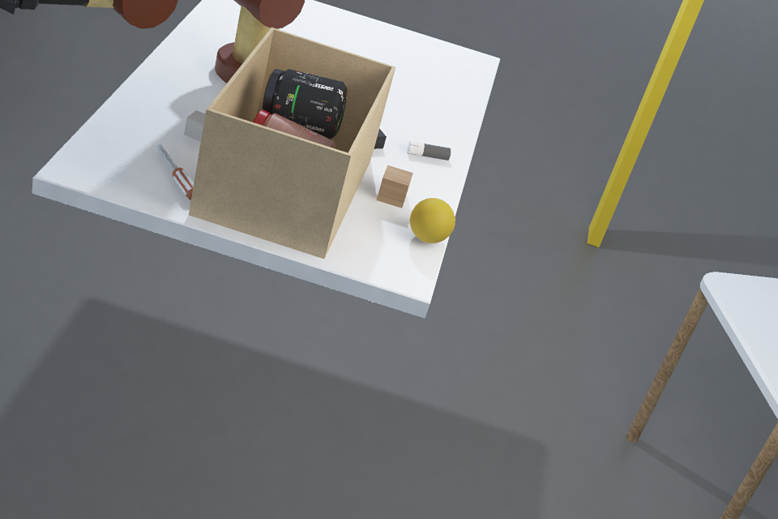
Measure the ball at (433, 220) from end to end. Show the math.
Physical span ~ 6.4 cm
Endpoints: (410, 220), (455, 220)
Span in the image = 455 - 410 = 45 px
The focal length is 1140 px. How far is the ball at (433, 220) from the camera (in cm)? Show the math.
Depth = focal length * physical span / span in the image = 1140 * 6.4 / 45 = 162.1 cm
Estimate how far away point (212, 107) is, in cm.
150.5
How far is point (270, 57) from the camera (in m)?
1.765
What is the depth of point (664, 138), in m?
3.869
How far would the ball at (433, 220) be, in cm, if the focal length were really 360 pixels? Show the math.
Depth = focal length * physical span / span in the image = 360 * 6.4 / 45 = 51.2 cm
